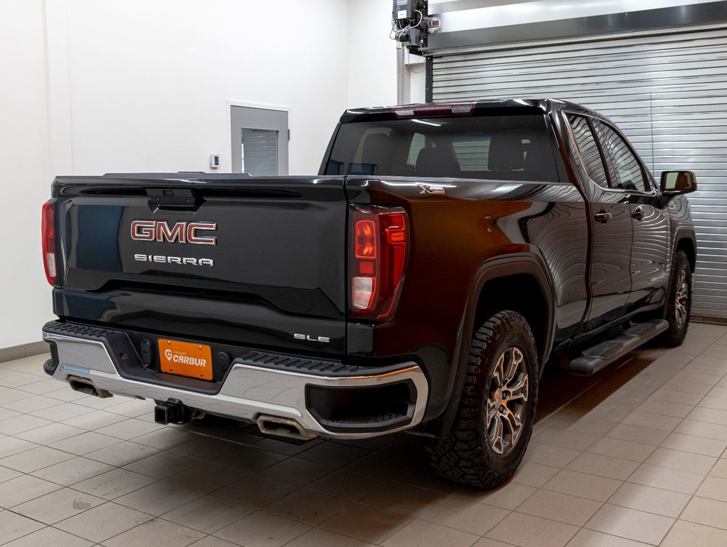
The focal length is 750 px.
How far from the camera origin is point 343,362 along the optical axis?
2.58 m

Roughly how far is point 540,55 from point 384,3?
7.32 feet

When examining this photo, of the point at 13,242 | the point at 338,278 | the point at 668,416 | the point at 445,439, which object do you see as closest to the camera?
the point at 338,278

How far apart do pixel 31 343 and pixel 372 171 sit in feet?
11.5

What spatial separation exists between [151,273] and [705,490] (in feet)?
8.45

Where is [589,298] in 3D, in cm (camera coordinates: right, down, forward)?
(124, 13, 412)

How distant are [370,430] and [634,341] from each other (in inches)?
106

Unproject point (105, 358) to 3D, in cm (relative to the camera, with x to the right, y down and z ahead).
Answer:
(-103, 34, 301)

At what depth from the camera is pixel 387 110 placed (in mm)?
4316

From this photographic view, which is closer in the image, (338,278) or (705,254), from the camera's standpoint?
(338,278)

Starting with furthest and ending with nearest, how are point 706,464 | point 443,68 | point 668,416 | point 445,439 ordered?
point 443,68
point 668,416
point 706,464
point 445,439

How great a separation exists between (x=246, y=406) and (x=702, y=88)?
22.5 ft

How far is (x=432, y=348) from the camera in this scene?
2.74m

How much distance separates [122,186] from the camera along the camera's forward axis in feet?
10.0

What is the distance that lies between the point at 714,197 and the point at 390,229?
641cm

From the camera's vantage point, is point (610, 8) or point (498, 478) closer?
point (498, 478)

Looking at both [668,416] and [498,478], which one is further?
[668,416]

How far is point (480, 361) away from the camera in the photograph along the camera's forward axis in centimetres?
303

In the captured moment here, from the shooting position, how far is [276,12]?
8.64 m

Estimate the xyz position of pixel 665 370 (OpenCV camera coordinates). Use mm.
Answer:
(2235, 720, 5562)

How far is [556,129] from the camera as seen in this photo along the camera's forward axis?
3949 millimetres

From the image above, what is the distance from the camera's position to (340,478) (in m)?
3.45

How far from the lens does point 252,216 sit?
8.98 ft
